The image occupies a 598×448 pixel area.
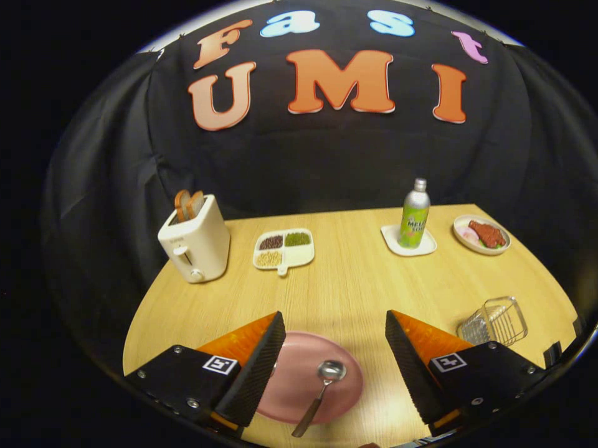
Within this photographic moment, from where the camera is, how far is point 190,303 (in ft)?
1.328

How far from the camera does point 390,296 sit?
35.4cm

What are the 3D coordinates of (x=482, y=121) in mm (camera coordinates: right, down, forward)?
(693, -499, 454)

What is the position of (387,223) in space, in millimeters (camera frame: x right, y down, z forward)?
(283, -3, 612)

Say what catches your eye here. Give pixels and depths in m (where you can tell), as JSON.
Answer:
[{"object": "green bottle", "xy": [415, 216], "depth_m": 0.418}, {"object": "wire cutlery holder", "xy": [495, 321]}, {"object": "metal spoon", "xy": [321, 392]}, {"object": "cream toaster", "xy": [194, 242], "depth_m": 0.403}]

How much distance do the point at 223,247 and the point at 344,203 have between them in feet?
1.574

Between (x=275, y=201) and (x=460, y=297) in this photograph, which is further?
(x=275, y=201)

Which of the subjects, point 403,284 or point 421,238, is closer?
point 403,284

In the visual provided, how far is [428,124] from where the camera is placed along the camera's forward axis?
0.533 meters

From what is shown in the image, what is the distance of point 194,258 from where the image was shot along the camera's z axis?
418 millimetres

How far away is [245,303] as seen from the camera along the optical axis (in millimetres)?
396

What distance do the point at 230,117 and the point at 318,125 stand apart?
1.048 feet

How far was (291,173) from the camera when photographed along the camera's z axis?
72.9 cm

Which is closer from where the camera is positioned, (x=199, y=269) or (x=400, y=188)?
(x=199, y=269)

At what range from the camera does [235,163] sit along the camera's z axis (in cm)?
72.7

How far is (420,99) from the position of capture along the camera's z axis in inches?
18.98

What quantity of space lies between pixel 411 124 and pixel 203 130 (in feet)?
2.493

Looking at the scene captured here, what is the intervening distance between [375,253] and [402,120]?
0.525 meters
